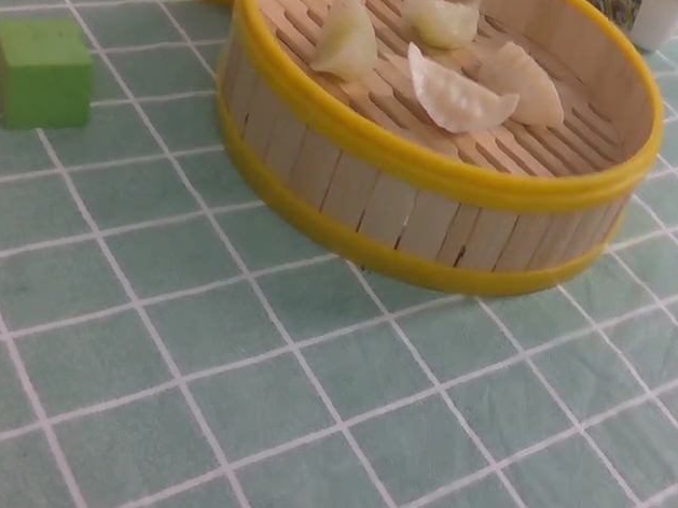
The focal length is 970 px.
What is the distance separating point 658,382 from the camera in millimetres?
454

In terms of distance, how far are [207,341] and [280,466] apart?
0.207 ft

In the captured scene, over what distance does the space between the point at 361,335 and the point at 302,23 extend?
0.665 ft

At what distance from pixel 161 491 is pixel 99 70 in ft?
0.812

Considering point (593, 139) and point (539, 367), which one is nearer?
point (539, 367)

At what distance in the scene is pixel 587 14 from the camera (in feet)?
1.808

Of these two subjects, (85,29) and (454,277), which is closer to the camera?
(454,277)

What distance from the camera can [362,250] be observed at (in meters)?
0.449

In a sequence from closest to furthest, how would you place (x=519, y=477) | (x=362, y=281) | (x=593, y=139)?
(x=519, y=477)
(x=362, y=281)
(x=593, y=139)

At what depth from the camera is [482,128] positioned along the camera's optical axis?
50.6 cm

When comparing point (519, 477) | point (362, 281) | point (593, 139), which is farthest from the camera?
point (593, 139)

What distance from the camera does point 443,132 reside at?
1.654 ft

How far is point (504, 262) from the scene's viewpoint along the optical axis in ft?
1.472

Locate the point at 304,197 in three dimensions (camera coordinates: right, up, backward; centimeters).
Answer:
(-1.6, 2.6, -44.7)

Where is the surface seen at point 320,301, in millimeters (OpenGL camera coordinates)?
(-8, -21, -433)

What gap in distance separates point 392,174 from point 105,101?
0.162m

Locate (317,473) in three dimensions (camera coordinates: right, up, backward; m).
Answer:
(-0.008, -0.081, -0.367)

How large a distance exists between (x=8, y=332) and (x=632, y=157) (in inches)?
11.30

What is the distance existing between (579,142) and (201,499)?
0.280 meters

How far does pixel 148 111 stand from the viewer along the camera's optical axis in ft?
1.627

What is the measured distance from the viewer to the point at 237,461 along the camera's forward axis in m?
0.363

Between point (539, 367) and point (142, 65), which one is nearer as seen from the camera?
point (539, 367)

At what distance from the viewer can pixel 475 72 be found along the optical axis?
0.553m
